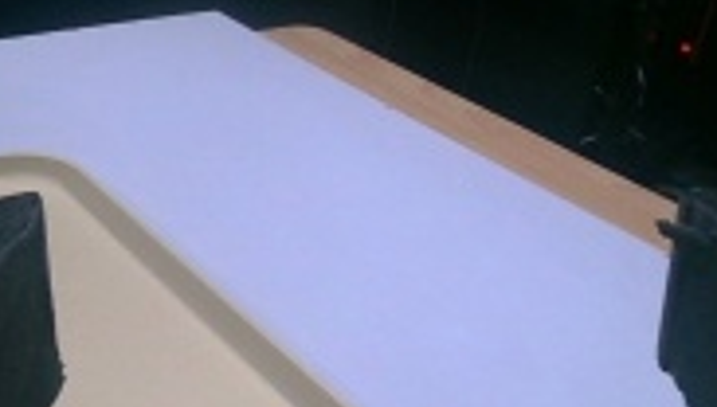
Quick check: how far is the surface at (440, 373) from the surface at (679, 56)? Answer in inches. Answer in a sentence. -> A straight line from the surface at (440, 373) to the surface at (679, 56) would be 72.9 in long.
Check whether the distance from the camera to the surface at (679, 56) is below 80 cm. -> No
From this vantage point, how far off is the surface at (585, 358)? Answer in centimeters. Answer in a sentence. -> The surface at (585, 358) has a depth from the camera of 35.8 cm.
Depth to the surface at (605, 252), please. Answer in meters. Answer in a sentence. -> Relative to the camera, the surface at (605, 252) sits at a depth of 0.434 m.
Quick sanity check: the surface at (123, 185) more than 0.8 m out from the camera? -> No
